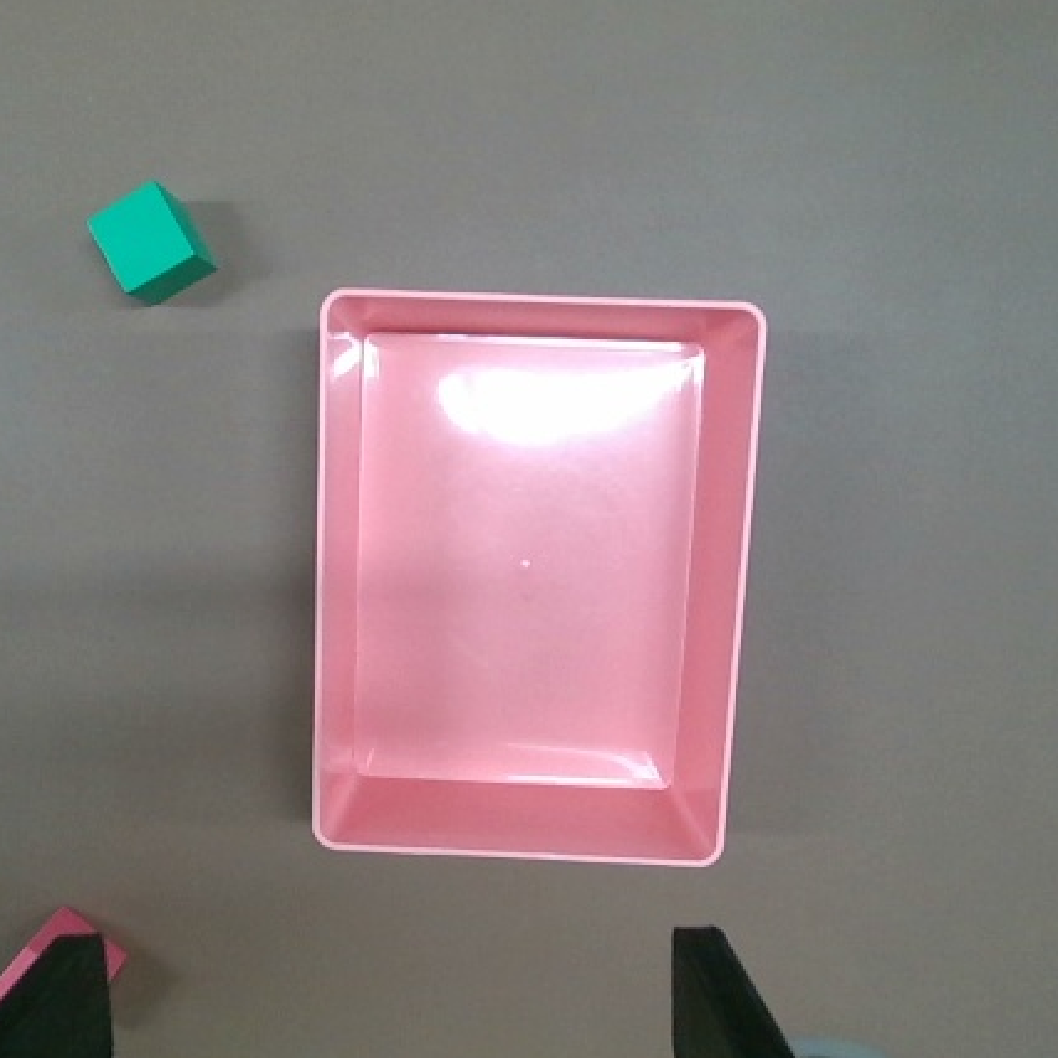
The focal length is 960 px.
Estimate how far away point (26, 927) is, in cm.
69.0
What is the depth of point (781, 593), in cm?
63.0
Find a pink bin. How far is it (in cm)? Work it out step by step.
Pixel: (538, 459)
Edges: (524, 856), (543, 299)
Apparent size = sqrt((543 - 524)**2 + (856 - 299)**2) = 557 px
Actual size ~ 32.7 cm
Depth = focal length * actual size / apparent size = 960 * 32.7 / 557 = 56.4 cm
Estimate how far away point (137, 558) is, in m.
0.643
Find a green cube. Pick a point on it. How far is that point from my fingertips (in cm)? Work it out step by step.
Where the fingertips would meet: pixel (391, 942), depth ~ 16.4 cm
Green cube: pixel (154, 249), depth ~ 55.9 cm
Ahead = object depth - fingertip depth = 55.9 - 16.4 = 39.5 cm
Right of the fingertips ~ -16.5 cm
Down from the fingertips ~ -26.2 cm
Straight-line distance = sqrt(ahead**2 + right**2 + down**2) = sqrt(39.5**2 + (-16.5)**2 + (-26.2)**2) = 50.2 cm
